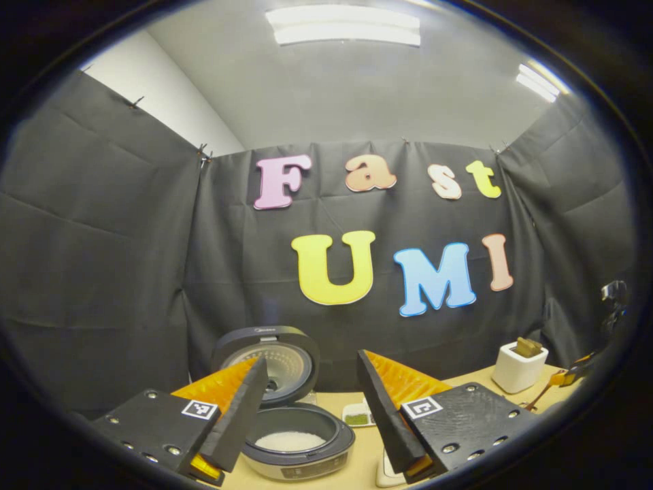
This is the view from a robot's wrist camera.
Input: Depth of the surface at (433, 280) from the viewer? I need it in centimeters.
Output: Approximately 86.9 centimeters.
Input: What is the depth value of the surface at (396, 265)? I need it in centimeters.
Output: Approximately 90.3 centimeters.
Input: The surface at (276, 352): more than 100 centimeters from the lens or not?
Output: No.
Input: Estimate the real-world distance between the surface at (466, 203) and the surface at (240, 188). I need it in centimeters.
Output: Approximately 125.5 centimeters.
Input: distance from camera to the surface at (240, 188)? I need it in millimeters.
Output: Approximately 1116 millimeters.
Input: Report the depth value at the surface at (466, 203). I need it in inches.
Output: Approximately 38.6 inches.
